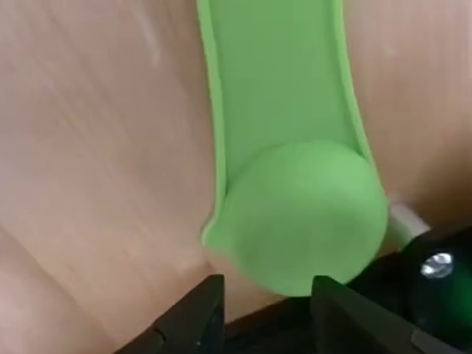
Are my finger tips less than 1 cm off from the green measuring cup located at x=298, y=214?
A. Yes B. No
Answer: B.
